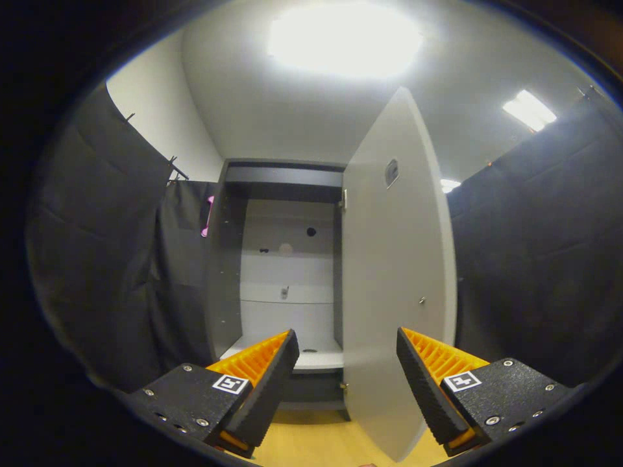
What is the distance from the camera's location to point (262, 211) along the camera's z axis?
806mm

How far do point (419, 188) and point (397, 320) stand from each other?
0.19m

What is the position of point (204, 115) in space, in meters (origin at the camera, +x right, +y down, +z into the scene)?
(-1.198, -1.408, 1.687)

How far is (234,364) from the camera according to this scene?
0.09 m

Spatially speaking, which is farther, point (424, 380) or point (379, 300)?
point (379, 300)

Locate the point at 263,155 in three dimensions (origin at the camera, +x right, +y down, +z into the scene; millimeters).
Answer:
(-682, -1186, 2631)

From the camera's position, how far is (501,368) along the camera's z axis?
44 millimetres

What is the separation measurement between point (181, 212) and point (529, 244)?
1.83 m

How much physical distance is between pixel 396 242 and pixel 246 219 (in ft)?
2.11

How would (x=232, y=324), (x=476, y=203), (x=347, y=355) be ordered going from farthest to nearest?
(x=476, y=203) > (x=232, y=324) > (x=347, y=355)

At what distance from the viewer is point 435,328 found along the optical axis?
160 mm

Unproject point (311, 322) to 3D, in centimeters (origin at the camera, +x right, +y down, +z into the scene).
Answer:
(-1.0, 35.4, 68.3)

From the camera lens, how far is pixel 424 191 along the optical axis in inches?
8.11

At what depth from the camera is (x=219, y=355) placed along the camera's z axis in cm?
42.0

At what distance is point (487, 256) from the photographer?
0.81m

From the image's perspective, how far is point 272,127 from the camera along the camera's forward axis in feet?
6.75

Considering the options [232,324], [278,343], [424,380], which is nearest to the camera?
[424,380]

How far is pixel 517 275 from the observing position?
0.60 meters

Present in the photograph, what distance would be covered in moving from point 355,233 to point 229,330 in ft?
1.59

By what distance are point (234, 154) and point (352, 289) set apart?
9.229 ft

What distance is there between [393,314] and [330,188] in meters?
0.45

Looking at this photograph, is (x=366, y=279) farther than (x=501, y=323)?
No

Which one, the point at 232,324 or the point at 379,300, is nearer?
the point at 379,300
